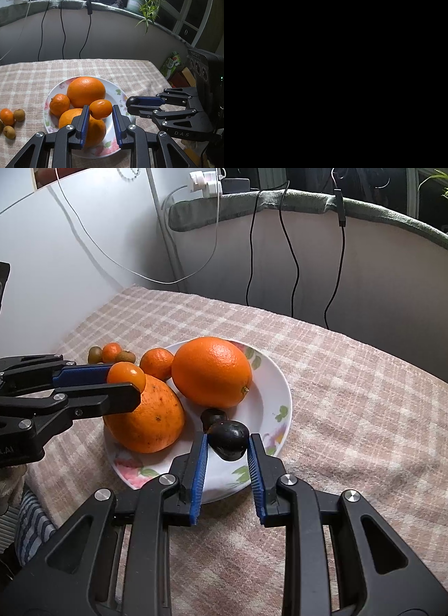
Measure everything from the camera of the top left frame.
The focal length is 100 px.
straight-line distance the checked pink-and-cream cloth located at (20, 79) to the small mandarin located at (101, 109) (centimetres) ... 25
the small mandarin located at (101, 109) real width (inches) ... 1
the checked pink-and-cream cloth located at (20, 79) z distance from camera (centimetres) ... 22
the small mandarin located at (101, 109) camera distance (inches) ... 4
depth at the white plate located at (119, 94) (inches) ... 9
